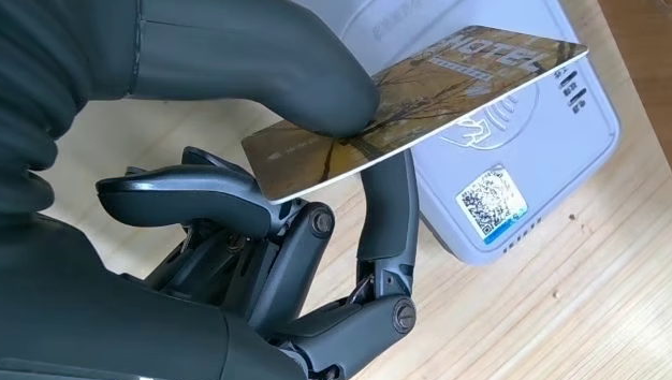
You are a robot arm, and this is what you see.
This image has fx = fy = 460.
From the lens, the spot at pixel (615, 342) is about 9 inches away.
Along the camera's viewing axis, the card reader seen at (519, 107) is 6 inches out.
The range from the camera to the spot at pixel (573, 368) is 9 inches.
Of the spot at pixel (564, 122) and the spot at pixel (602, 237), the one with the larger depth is the spot at pixel (602, 237).
